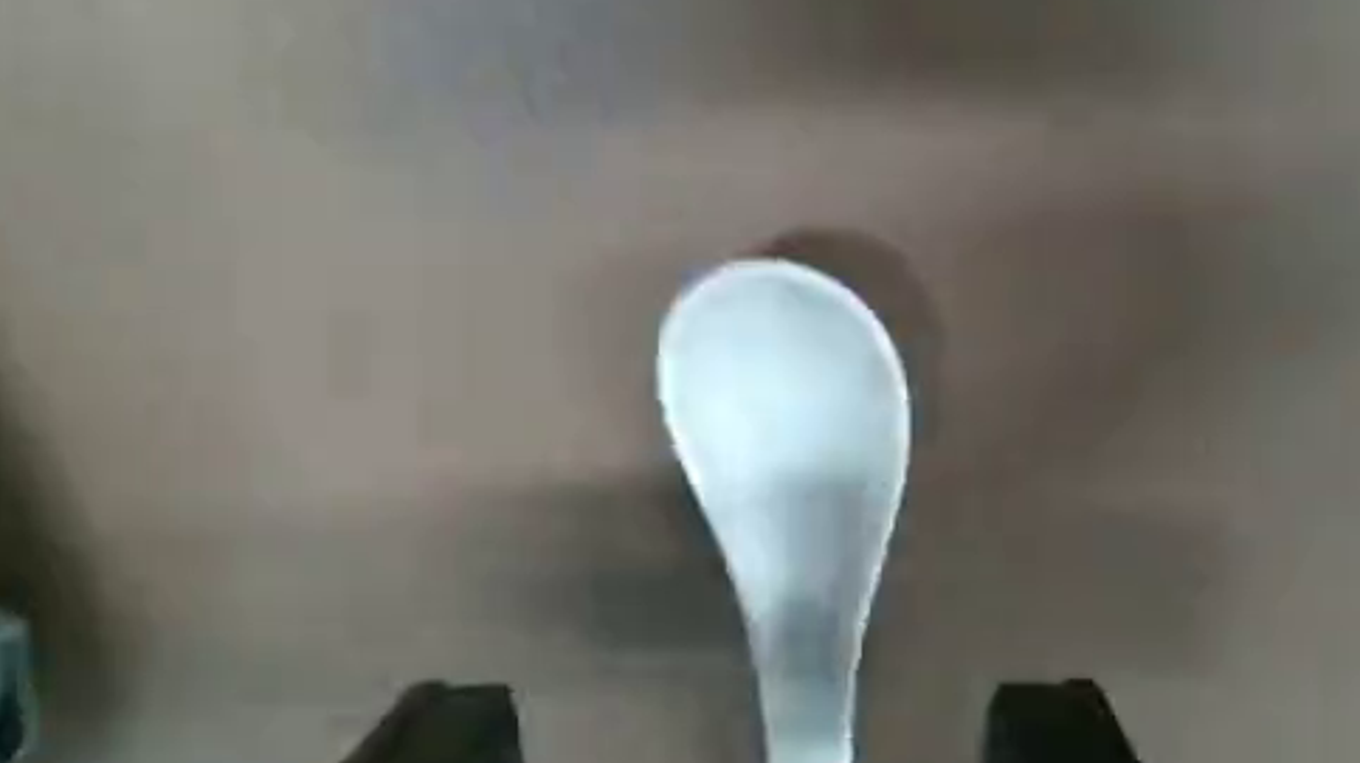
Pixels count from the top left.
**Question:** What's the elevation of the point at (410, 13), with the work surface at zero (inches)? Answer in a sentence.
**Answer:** Its height is 0.0 inches.

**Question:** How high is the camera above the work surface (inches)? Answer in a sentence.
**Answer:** It's 6.0 inches up.

